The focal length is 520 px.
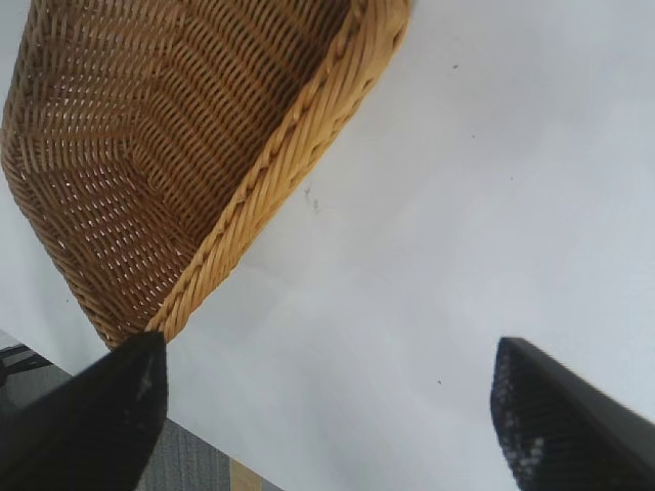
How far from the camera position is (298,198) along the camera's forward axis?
32.1 cm

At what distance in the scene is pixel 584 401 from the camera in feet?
0.296

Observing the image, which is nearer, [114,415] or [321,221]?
[114,415]

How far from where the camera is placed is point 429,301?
286 millimetres

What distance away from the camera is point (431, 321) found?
11.37 inches

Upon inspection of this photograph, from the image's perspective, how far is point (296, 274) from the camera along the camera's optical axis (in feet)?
1.096

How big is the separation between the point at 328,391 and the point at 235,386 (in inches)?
3.39

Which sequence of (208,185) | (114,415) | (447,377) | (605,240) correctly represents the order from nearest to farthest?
(114,415) → (605,240) → (447,377) → (208,185)

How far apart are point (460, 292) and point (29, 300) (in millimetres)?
477

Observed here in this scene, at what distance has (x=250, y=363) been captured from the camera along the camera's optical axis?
1.235ft

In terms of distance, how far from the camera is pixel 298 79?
0.977ft

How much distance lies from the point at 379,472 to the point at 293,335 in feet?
0.330

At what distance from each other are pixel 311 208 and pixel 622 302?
169 mm

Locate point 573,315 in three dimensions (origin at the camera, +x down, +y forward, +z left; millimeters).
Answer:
(38, 248, -114)

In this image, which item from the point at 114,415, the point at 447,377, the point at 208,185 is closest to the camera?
the point at 114,415

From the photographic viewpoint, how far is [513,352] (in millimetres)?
110

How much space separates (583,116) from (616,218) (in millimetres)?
47

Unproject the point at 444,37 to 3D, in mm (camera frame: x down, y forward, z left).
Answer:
(-95, 254, -55)

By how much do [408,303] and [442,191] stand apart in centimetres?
6.7

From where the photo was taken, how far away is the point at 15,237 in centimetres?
54.3

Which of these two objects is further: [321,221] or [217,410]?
[217,410]

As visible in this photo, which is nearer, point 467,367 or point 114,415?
point 114,415

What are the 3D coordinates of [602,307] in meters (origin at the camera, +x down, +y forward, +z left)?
(0.033, 0.240, -0.123)
